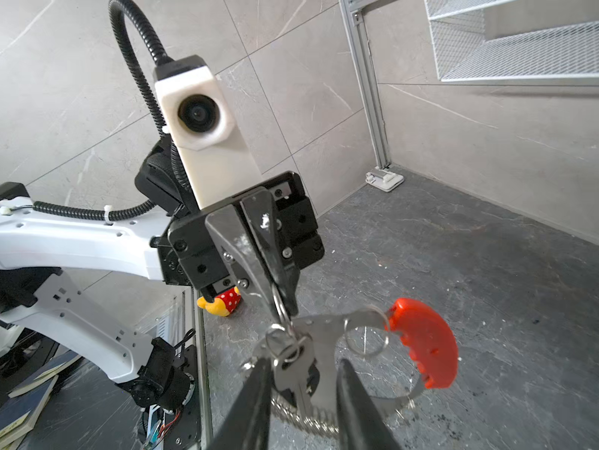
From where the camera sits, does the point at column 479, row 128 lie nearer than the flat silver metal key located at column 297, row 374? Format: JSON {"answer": false}
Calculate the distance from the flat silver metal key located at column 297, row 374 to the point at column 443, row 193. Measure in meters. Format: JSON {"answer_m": 0.645}
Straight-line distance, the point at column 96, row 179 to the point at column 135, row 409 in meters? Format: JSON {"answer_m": 0.493}
